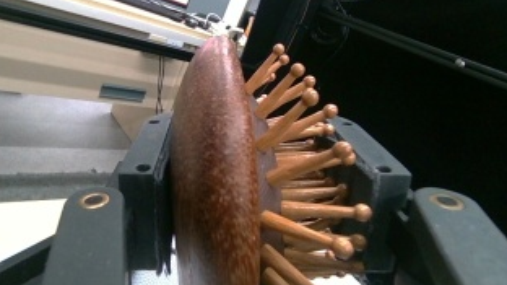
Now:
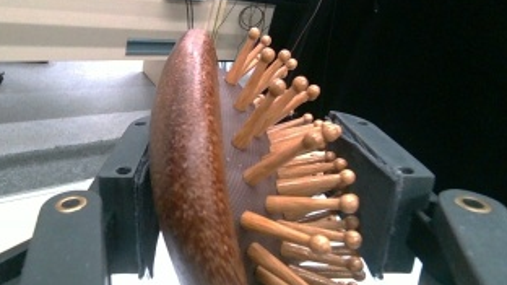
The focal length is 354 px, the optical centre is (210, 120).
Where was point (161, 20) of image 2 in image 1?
[135, 71]
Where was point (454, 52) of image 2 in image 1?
[374, 131]
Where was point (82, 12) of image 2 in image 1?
[65, 55]
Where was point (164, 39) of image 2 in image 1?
[135, 88]
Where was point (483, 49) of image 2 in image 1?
[395, 131]
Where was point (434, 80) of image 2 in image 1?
hidden
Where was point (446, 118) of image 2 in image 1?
hidden
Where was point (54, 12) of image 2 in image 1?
[40, 52]
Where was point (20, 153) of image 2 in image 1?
out of view
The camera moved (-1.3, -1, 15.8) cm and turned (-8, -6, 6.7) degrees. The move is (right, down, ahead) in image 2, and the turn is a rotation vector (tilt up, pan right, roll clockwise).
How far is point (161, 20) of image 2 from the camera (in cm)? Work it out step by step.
Match in image 1: (135, 71)
Lens distortion: small
Corrected for the turn = (135, 71) rotated by (8, 6, -6.7) degrees = (163, 28)
Disparity in y = 28 - 20 = 8 px, too small to triangulate
Depth by eye ~ 136.5 cm
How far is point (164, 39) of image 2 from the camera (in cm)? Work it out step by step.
Match in image 1: (135, 88)
Lens distortion: small
Corrected for the turn = (135, 88) rotated by (8, 6, -6.7) degrees = (166, 45)
Disparity in y = 45 - 39 = 6 px, too small to triangulate
Depth by eye ~ 143.0 cm
